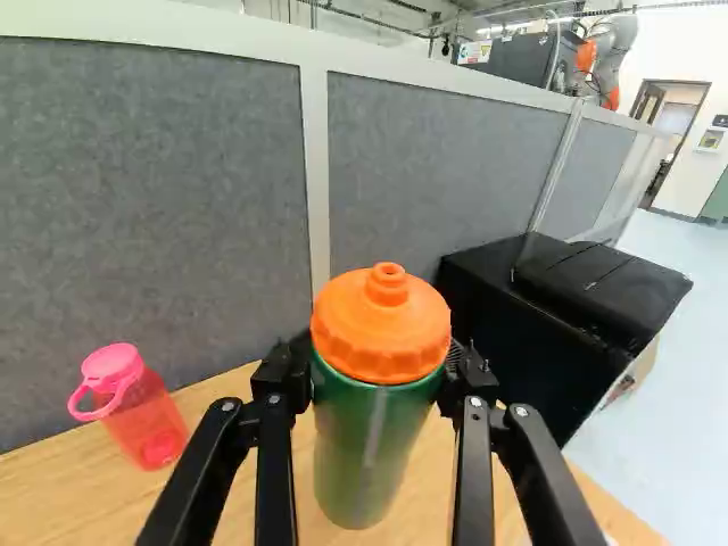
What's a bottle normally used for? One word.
Drinking
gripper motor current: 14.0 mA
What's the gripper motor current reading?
14.0 mA
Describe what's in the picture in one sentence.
A gripper is around a green bottle with an orange lid on a wooden table, with a pink bottle to the left and a grey partition behind.
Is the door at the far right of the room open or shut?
Open
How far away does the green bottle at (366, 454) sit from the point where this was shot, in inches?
~5.8 in
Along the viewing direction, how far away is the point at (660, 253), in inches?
~118.7 in
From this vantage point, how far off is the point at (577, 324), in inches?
~19.8 in
